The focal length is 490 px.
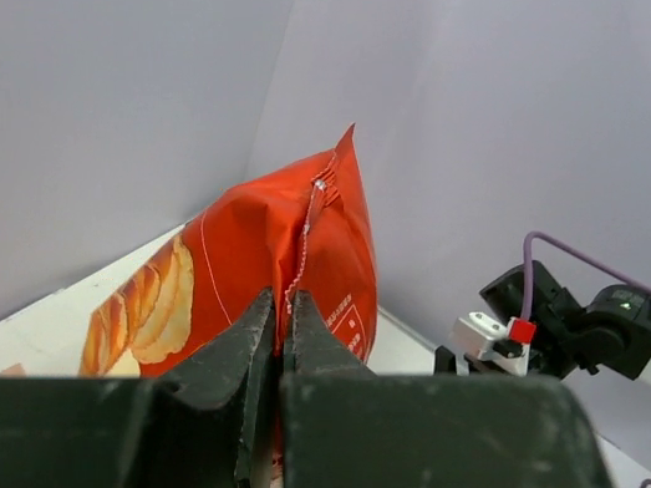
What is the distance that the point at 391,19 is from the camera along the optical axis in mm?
708

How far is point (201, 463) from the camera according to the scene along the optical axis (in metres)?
0.052

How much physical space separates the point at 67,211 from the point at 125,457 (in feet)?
2.304

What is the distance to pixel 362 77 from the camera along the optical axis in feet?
2.532

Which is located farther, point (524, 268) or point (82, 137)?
point (82, 137)

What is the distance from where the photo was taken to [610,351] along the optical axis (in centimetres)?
45.9

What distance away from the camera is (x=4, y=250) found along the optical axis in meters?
0.594

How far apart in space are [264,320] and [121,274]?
0.739 metres

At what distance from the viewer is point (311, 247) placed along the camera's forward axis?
0.525 feet

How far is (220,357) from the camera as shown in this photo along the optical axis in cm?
9.0

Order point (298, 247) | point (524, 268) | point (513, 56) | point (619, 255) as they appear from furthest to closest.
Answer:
point (619, 255)
point (513, 56)
point (524, 268)
point (298, 247)

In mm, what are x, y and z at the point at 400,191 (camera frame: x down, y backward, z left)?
(-88, -826, -124)

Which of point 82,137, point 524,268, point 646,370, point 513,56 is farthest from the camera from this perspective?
point 513,56

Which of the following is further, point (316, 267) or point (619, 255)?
point (619, 255)

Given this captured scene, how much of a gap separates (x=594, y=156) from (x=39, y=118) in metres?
0.686

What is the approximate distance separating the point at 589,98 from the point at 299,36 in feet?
1.440

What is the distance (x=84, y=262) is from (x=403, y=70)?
0.569m

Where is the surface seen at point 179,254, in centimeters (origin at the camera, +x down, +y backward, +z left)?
(0.4, -18.6, 5.6)

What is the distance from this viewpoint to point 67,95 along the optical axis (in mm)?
541

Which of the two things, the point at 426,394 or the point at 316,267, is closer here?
the point at 426,394

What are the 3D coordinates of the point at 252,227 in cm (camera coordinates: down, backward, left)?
(-0.6, -16.8, 2.5)

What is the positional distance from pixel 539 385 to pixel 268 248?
13.1cm

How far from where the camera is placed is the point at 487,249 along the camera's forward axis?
79.5 centimetres
